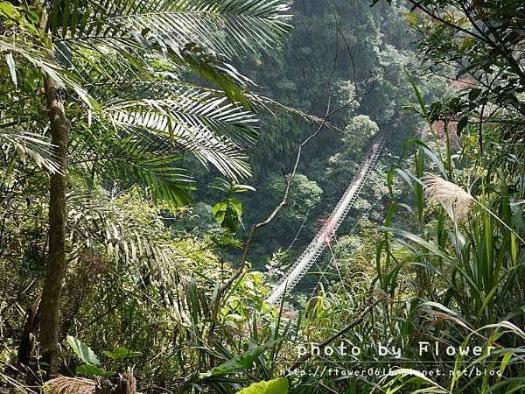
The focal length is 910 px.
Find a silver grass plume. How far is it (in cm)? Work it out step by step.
Pixel: (456, 200)
Edge pixels: (423, 179), (524, 241)
Size in the image = √((524 − 423)² + (241 − 179)²) = 119 px
True size ≈ 59.2 cm
Depth = focal length × true size / size in the image = 910 × 59.2 / 119 = 452.7 cm
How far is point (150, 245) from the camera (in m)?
6.755
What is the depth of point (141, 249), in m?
6.643
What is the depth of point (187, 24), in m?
6.921
